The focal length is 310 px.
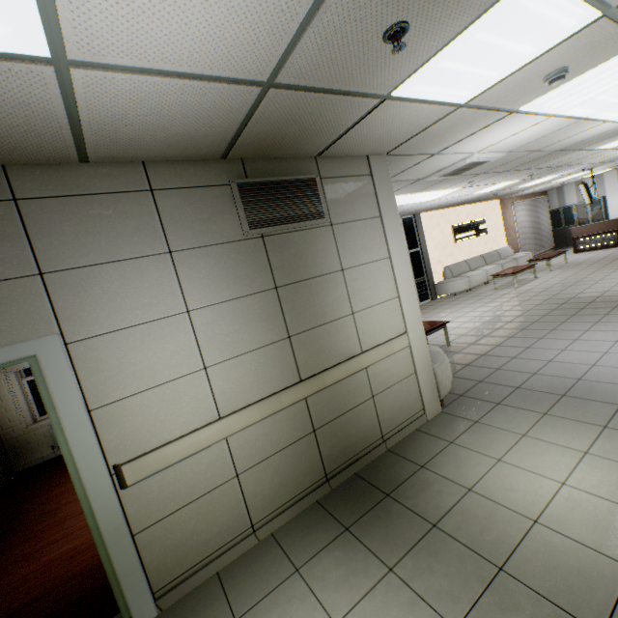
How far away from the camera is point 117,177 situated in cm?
228

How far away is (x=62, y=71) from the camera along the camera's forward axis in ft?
4.54

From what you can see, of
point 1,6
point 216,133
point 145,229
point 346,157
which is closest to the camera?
point 1,6

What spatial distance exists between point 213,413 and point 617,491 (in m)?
3.17

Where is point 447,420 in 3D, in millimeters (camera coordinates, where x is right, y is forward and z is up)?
(1702, 3795, -1370)

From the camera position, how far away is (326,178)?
3.26m

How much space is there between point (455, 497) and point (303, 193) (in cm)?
309

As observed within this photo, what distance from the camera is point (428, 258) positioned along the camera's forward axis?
11.7 metres

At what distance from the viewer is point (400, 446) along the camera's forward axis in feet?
11.6

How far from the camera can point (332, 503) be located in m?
2.94

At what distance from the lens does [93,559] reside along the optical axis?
3.01 meters

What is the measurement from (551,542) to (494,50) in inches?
131

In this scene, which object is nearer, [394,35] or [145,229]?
[394,35]

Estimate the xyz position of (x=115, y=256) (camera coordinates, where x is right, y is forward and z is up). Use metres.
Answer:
(-1.41, 2.26, 0.38)

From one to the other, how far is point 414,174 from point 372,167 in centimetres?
189

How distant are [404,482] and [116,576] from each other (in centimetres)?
242

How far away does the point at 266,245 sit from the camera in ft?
9.45

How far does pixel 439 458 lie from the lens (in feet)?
10.4

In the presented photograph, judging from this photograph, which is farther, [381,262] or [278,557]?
[381,262]

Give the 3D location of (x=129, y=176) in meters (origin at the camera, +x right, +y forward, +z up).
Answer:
(-1.35, 2.32, 1.00)

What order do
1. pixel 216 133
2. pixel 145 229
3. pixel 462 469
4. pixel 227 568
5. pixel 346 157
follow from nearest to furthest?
pixel 216 133 → pixel 145 229 → pixel 227 568 → pixel 462 469 → pixel 346 157

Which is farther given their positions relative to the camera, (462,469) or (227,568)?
(462,469)

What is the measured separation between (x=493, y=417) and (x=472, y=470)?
3.24 feet
